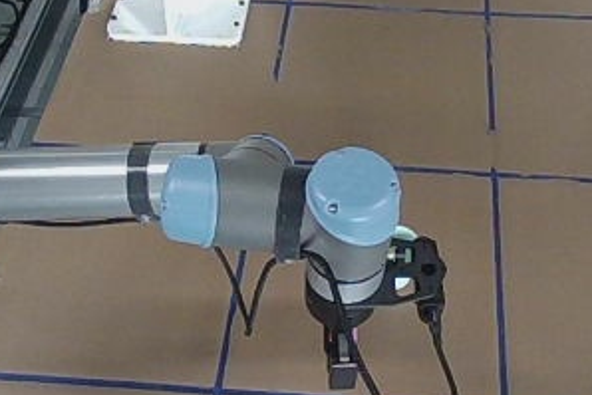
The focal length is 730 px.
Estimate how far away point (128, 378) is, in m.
1.03
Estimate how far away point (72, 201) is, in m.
0.72
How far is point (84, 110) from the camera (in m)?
1.31
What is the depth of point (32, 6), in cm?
253.6
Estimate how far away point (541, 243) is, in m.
1.16
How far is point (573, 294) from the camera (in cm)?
111.0
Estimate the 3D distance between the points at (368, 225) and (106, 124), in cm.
87.2
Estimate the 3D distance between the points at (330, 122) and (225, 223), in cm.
73.1
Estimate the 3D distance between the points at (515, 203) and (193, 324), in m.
0.54
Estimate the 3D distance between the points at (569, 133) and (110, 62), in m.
0.86
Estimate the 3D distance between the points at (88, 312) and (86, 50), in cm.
55.5
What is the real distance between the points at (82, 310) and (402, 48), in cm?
74.3
